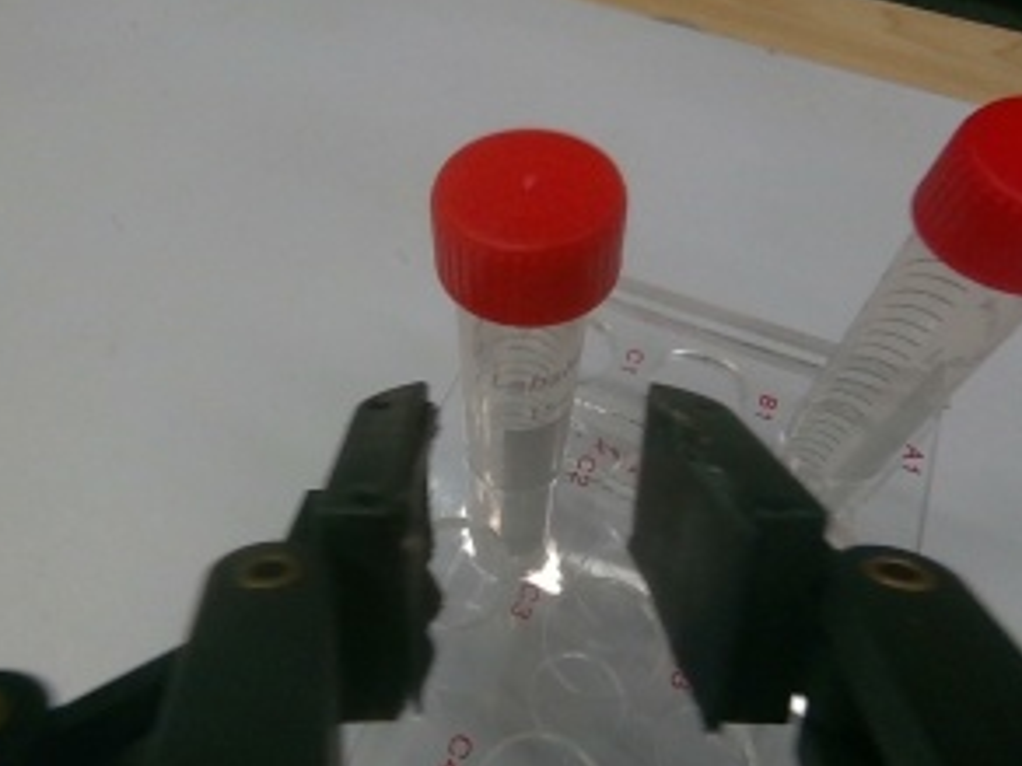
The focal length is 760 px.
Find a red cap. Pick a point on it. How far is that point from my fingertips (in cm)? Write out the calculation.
Where the fingertips would meet: pixel (521, 467), depth ≈ 11.2 cm
Red cap: pixel (530, 190), depth ≈ 7.8 cm
Forward = object depth - fingertip depth = 7.8 - 11.2 = -3.4 cm
Right of the fingertips ≈ -0.2 cm
Down from the fingertips ≈ -3.1 cm
Total distance = √(forward² + right² + down²) = √((-3.4)² + (-0.2)² + (-3.1)²) = 4.6 cm
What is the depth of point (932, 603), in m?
0.063
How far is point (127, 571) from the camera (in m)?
0.192
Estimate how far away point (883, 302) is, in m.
0.100
